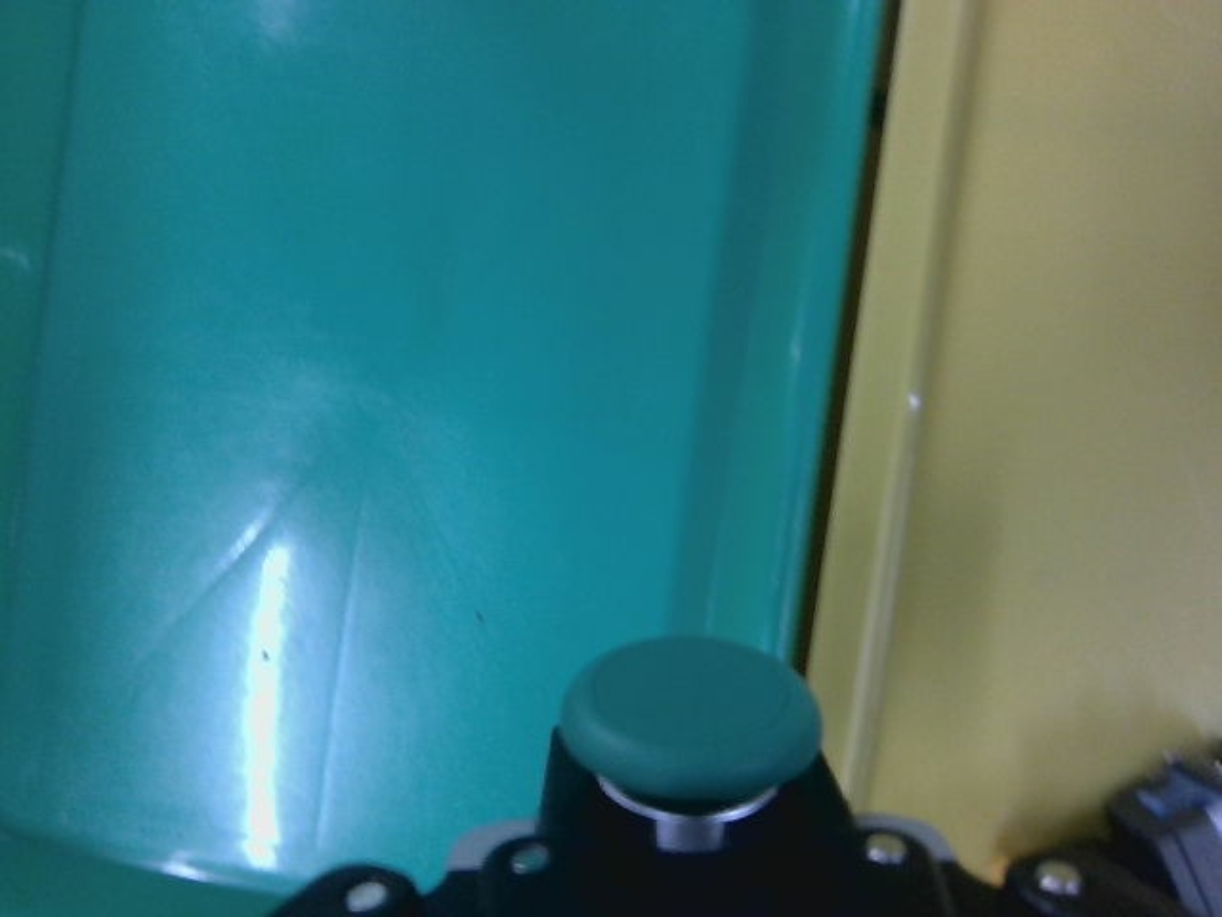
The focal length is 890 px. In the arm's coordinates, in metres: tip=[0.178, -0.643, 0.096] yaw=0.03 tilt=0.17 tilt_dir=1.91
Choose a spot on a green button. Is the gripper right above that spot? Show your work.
Green button: pixel (680, 717)
Going straight down, the gripper lands at: (680, 778)
Error right in the picture ≈ 0.000 m
Error up in the picture ≈ 0.014 m
Picture right, in the arm's axes = (cos(yaw), sin(yaw)) = (cos(0.03), sin(0.03)) = (1.000, 0.030)
Picture up, in the arm's axes = (-sin(yaw), cos(yaw)) = (-0.030, 1.000)
Move = error right × picture right + error up × picture up = 0.000 × (1.000, 0.030) + 0.014 × (-0.030, 1.000) = (0.000, 0.014) m
Goal = tip + move = (0.178, -0.643) + (0.000, 0.014) = (0.178, -0.629) m
Distance to move = √(0.000² + 0.014²) = 0.014 m
Lined up (within 0.02 m)? 0.014 < 0.02, so yes
